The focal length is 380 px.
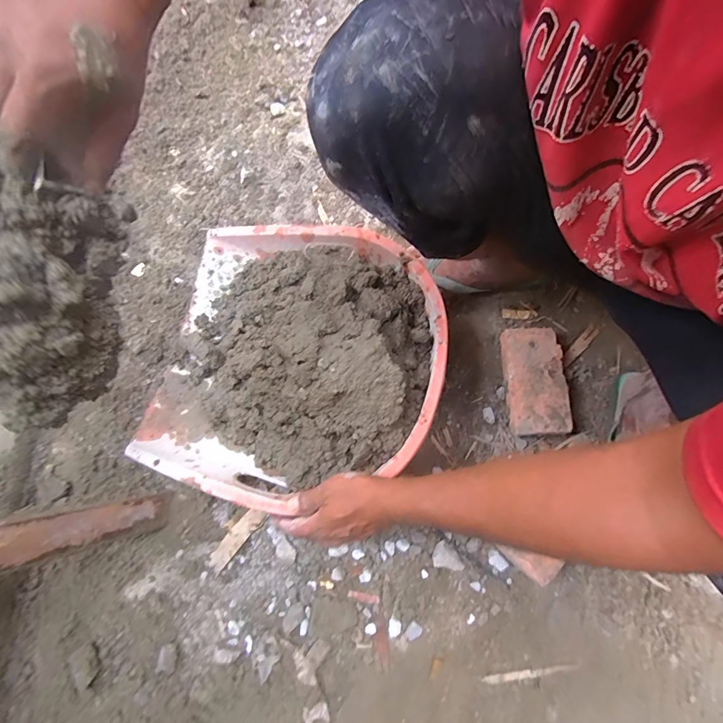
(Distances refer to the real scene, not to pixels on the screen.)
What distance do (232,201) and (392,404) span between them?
0.491 m

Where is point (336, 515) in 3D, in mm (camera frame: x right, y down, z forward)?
(-27, 164, 409)

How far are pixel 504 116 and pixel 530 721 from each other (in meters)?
0.692

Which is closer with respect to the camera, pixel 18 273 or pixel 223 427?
pixel 18 273

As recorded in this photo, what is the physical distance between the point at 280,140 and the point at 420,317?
0.449 metres

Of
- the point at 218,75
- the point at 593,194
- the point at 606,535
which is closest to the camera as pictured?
the point at 606,535

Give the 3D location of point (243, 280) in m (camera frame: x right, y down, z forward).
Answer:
(-0.196, -0.135, 0.635)

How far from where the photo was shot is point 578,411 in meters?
0.606

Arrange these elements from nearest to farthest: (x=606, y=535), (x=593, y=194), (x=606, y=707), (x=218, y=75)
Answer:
(x=606, y=535)
(x=593, y=194)
(x=606, y=707)
(x=218, y=75)

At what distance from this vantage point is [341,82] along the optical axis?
9.85 inches

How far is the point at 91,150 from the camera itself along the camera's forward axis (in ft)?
0.925

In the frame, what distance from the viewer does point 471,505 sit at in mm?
329

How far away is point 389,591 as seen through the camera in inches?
21.42

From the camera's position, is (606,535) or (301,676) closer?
(606,535)

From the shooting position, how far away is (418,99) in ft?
0.791

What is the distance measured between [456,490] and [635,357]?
1.522 ft

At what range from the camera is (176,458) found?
54.9 cm

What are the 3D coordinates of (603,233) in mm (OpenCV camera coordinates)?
(200, -106, 316)

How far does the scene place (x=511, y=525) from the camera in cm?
30.1

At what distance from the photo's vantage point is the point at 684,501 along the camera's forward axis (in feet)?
0.767

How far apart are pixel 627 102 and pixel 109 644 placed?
786mm

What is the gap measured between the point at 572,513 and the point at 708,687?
511 millimetres

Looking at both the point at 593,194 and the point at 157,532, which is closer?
the point at 593,194
